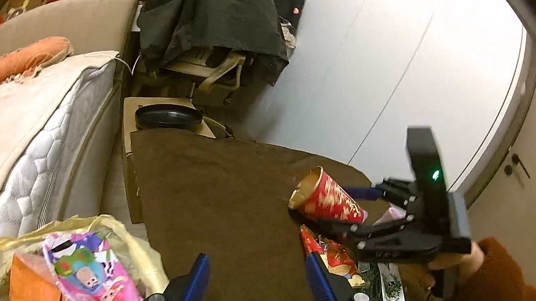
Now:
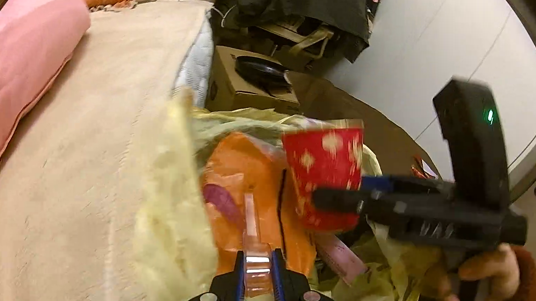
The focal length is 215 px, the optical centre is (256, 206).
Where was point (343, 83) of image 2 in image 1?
[270, 112]
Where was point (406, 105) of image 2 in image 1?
[337, 120]
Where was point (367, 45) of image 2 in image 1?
[287, 62]
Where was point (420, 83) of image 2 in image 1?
[350, 92]
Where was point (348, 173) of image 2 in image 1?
moved
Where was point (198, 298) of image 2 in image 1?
on the gripper
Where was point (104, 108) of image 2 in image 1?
out of view
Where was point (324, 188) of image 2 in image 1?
moved
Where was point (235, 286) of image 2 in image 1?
on the gripper
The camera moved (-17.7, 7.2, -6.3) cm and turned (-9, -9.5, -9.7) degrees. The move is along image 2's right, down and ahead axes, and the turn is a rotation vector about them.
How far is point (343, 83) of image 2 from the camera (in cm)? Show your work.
Match in image 1: (270, 112)
Lens distortion: too large to triangulate
Estimated depth ~ 120.3 cm
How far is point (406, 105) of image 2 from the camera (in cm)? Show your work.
Match in image 1: (337, 120)
Lens distortion: too large to triangulate
Estimated depth ~ 77.7 cm
